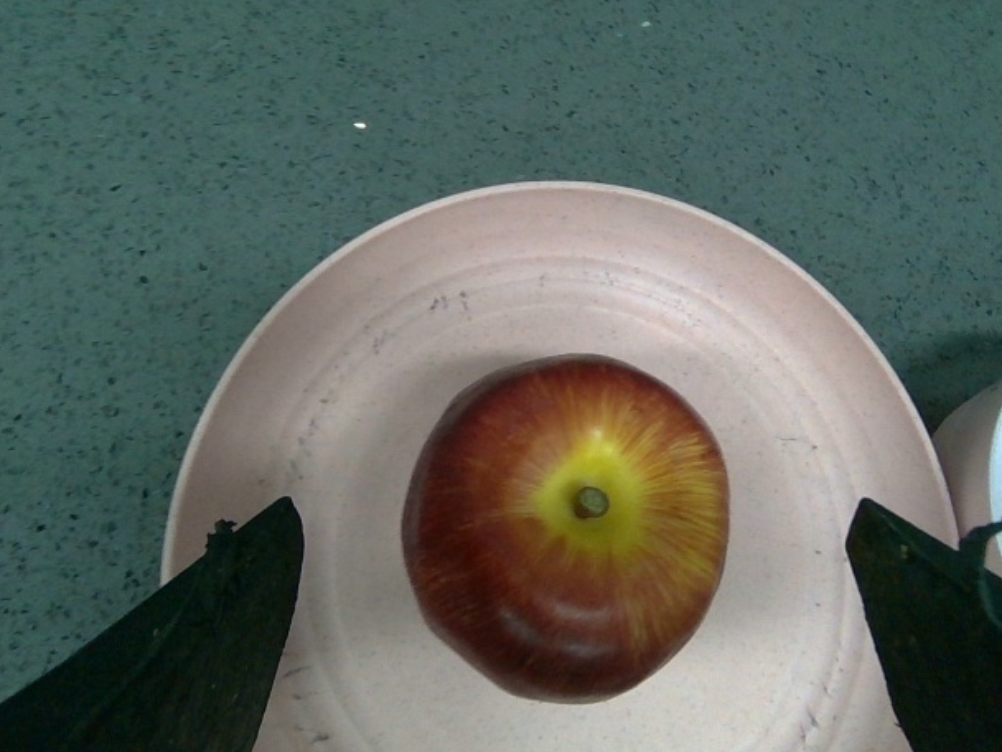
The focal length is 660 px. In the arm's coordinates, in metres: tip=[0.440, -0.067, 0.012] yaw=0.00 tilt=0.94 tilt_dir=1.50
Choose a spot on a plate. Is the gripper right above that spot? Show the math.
Plate: pixel (482, 281)
Spot straight below the gripper: (539, 557)
Error right in the image ≈ -0.010 m
Error up in the image ≈ 0.096 m
Image right, in the arm's axes = (cos(yaw), sin(yaw)) = (cos(0.00), sin(0.00)) = (1.000, 0.000)
Image up, in the arm's axes = (-sin(yaw), cos(yaw)) = (0.000, 1.000)
Move = error right · image right + error up · image up = -0.010 · (1.000, 0.000) + 0.096 · (0.000, 1.000) = (-0.010, 0.096) m
Goal = tip + move = (0.440, -0.067) + (-0.010, 0.096) = (0.430, 0.029) m
Distance to move = √((-0.010)² + 0.096²) = 0.097 m
Lined up (within 0.02 m)? 0.097 ≥ 0.02, so no
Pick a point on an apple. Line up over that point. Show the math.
Apple: pixel (566, 512)
Spot straight below the gripper: (539, 557)
Error right in the image ≈ 0.005 m
Error up in the image ≈ 0.010 m
Image right, in the arm's axes = (cos(yaw), sin(yaw)) = (cos(0.00), sin(0.00)) = (1.000, 0.000)
Image up, in the arm's axes = (-sin(yaw), cos(yaw)) = (0.000, 1.000)
Move = error right · image right + error up · image up = 0.005 · (1.000, 0.000) + 0.010 · (0.000, 1.000) = (0.005, 0.010) m
Goal = tip + move = (0.440, -0.067) + (0.005, 0.010) = (0.445, -0.057) m
Distance to move = √(0.005² + 0.010²) = 0.011 m
Already lined up (within 0.02 m)? 0.011 < 0.02, so yes
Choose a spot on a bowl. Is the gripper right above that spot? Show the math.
Bowl: pixel (987, 441)
Spot straight below the gripper: (539, 557)
Error right in the image ≈ 0.139 m
Error up in the image ≈ 0.045 m
Image right, in the arm's axes = (cos(yaw), sin(yaw)) = (cos(0.00), sin(0.00)) = (1.000, 0.000)
Image up, in the arm's axes = (-sin(yaw), cos(yaw)) = (0.000, 1.000)
Move = error right · image right + error up · image up = 0.139 · (1.000, 0.000) + 0.045 · (0.000, 1.000) = (0.139, 0.045) m
Goal = tip + move = (0.440, -0.067) + (0.139, 0.045) = (0.579, -0.022) m
Distance to move = √(0.139² + 0.045²) = 0.146 m
Lined up (within 0.02 m)? 0.146 ≥ 0.02, so no
